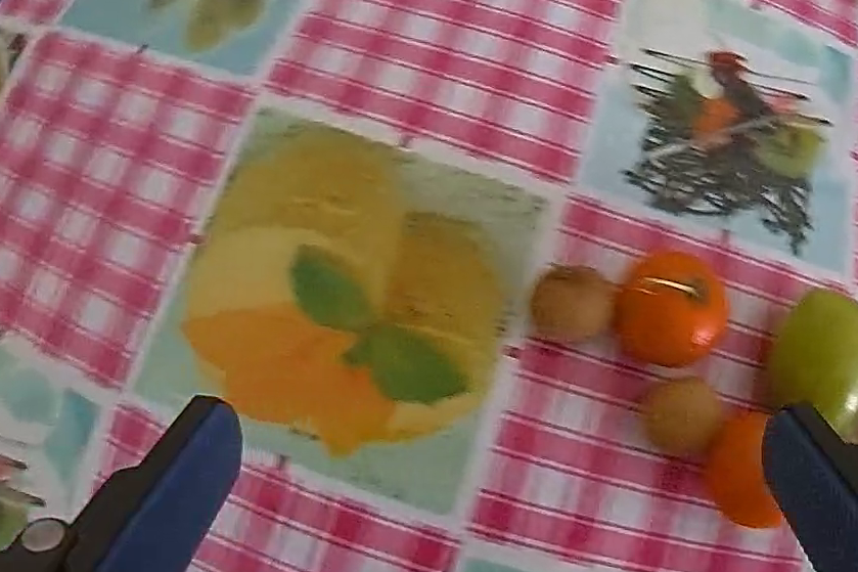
1. Seen through the back of a slide of this image, which side holds the small brown fruit near (574, 298), right or left?
a) right
b) left
b) left
2. Were the small brown fruit near (574, 298) exchanged with an item placed at the very middle of the picture, in which direction, left or right, would the item be carried?
a) right
b) left
a) right
